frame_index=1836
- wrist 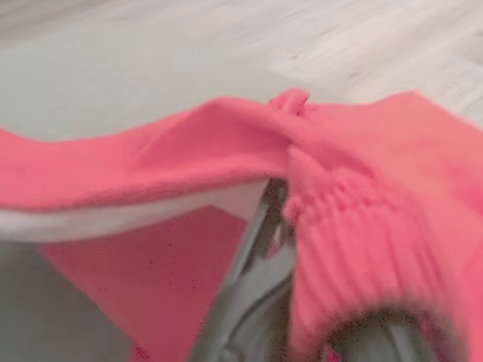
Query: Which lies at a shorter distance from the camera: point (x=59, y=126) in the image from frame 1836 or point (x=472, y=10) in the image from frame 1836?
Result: point (x=59, y=126) in the image from frame 1836
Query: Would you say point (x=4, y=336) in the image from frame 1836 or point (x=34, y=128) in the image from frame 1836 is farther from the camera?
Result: point (x=34, y=128) in the image from frame 1836
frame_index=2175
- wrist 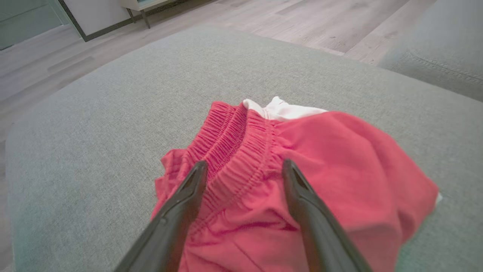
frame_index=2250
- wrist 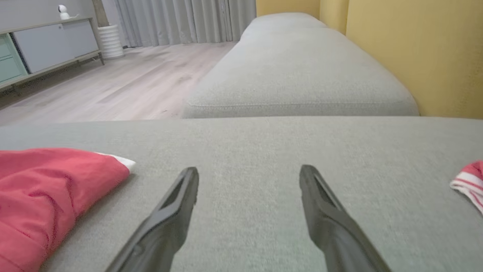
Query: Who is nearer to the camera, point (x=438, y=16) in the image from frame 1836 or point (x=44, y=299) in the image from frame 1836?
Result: point (x=44, y=299) in the image from frame 1836
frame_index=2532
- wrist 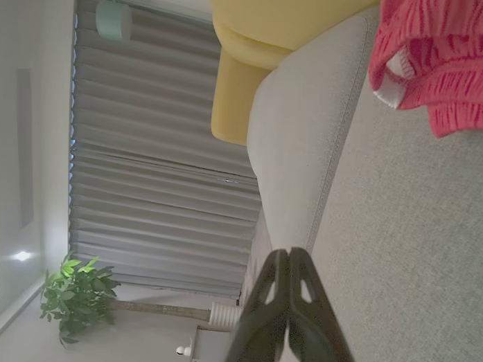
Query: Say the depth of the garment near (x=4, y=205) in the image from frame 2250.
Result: about 19.6 cm
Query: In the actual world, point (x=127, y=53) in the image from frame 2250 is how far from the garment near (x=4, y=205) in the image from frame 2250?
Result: about 365.9 cm
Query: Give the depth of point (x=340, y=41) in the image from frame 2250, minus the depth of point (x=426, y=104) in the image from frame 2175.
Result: 77.3 cm
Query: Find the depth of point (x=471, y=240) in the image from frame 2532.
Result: about 15.1 cm
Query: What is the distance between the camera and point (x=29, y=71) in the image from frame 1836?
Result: about 51.6 cm
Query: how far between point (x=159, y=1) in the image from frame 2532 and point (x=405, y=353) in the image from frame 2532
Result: about 329.7 cm
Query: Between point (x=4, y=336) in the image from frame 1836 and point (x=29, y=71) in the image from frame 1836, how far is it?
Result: about 31.1 cm
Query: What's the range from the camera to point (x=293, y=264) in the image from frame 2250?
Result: about 17.1 cm
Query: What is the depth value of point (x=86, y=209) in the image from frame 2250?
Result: about 22.2 cm
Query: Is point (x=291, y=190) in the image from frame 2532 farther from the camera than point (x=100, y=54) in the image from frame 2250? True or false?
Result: false
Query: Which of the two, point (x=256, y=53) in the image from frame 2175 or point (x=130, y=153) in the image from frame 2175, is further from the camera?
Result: point (x=256, y=53) in the image from frame 2175
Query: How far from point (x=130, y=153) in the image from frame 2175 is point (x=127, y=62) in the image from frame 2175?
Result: about 25.3 cm
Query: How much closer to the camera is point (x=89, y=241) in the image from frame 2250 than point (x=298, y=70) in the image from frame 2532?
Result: 69.7 cm
